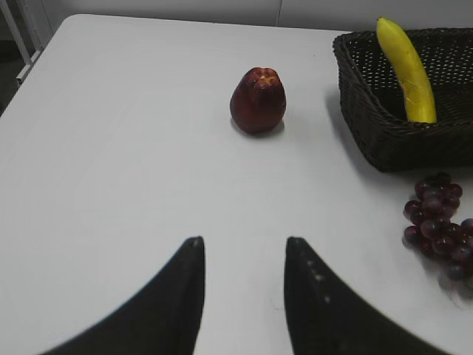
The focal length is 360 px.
> Report the horizontal and vertical correction that brings the gripper in line with the banana at column 406, row 70.
right 19 centimeters; up 3 centimeters
> Would a 17 centimeters advance of the TCP along its approach vector fall short of the banana at column 406, row 70?
yes
> Right or left: which way to slide the gripper toward the basket at column 369, row 126?
right
> How far in front of the tool tip does the basket at column 369, row 126 sit along the tool axis, ignoring sideways offset?
about 29 centimeters
